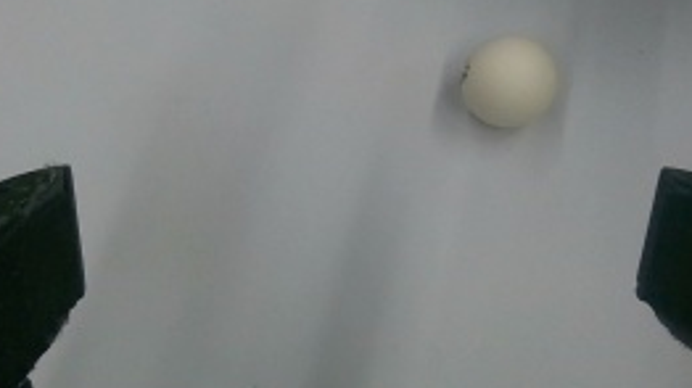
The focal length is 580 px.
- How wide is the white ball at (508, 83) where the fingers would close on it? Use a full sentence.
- From the image, the width of the white ball at (508, 83) is estimated at 3.8cm.
